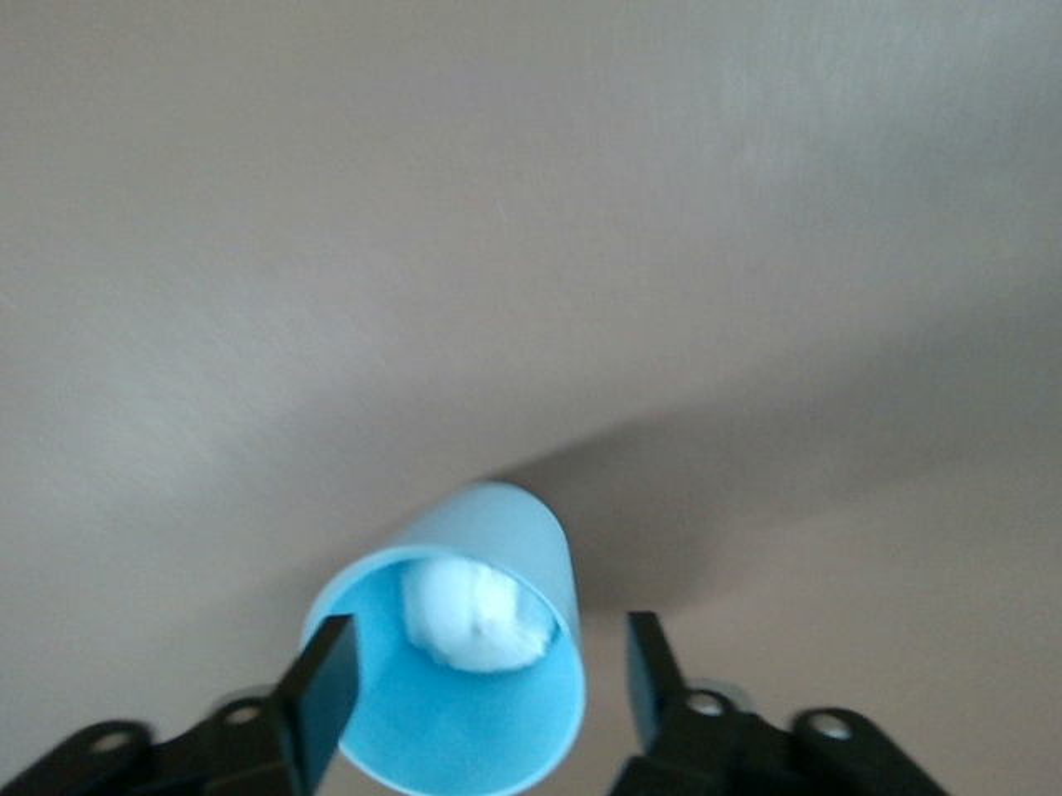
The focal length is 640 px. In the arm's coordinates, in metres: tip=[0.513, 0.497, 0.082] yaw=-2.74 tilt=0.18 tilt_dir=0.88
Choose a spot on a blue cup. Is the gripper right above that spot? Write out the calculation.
Blue cup: pixel (437, 728)
Where the gripper would land: (535, 523)
Offset right in the image: about -0.022 m
Offset up in the image: about -0.045 m
Image right, in the arm's axes = (cos(yaw), sin(yaw)) = (cos(-2.74), sin(-2.74)) = (-0.920, -0.391)
Image up, in the arm's axes = (-sin(yaw), cos(yaw)) = (0.391, -0.920)
Move = offset right * image right + offset up * image up = -0.022 * (-0.920, -0.391) + (-0.045) * (0.391, -0.920) = (0.003, 0.050) m
Goal = tip + move = (0.513, 0.497) + (0.003, 0.050) = (0.516, 0.547) m
Length of the move = sqrt(0.003^2 + 0.050^2) = 0.050 m
Lined up (within 0.02 m)? 0.050 >= 0.02, so no
